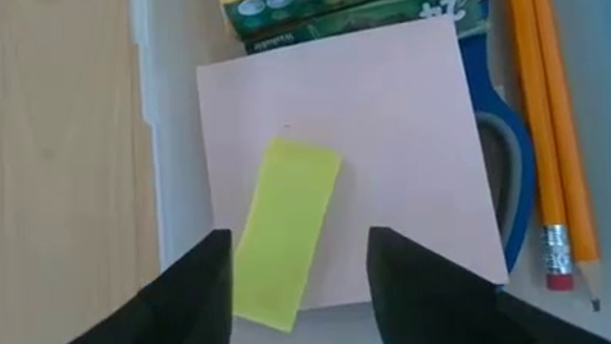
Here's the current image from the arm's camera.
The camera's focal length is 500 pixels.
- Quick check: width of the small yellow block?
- 1.9 cm
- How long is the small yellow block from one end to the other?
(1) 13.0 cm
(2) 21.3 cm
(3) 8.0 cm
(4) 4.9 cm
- 4
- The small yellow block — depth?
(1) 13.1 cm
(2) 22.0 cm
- 1
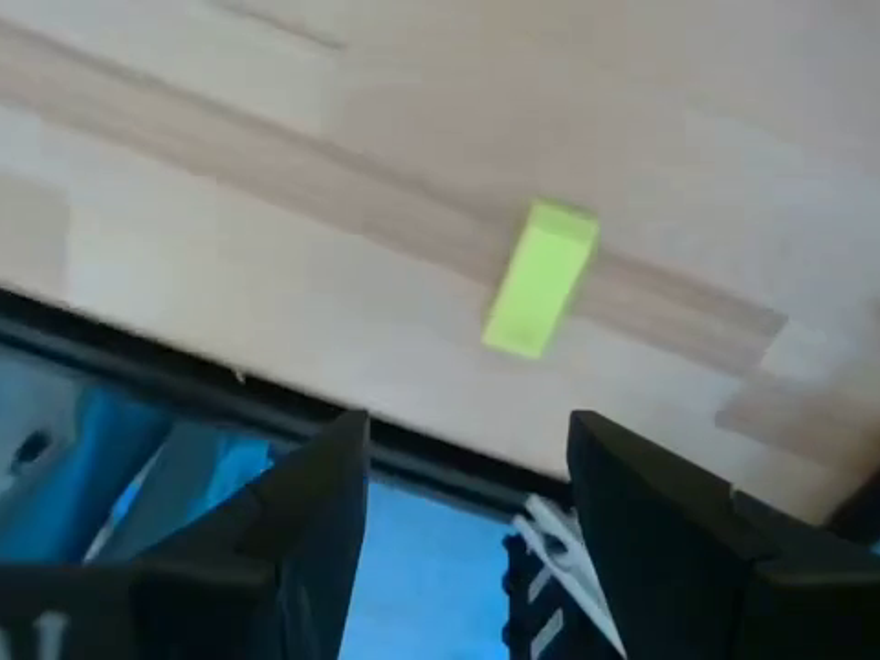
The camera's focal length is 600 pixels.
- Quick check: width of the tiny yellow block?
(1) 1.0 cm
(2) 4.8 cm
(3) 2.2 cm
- 3
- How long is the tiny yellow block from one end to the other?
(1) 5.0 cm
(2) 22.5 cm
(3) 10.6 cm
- 1
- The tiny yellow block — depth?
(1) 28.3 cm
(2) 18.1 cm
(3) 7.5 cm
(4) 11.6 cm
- 2
